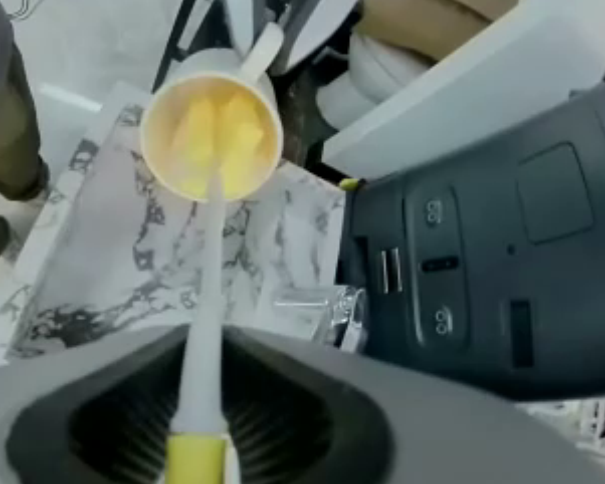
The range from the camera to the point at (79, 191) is 31.8 cm.
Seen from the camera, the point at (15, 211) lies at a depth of 72.8 cm.
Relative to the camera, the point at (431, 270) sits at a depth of 67.9 cm.
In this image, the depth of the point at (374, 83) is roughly 103.7 cm.
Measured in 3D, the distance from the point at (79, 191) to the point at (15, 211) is 78.3 cm.
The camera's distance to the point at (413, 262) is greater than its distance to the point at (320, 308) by 30.8 cm.
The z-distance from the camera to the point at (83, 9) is 90.6 cm.
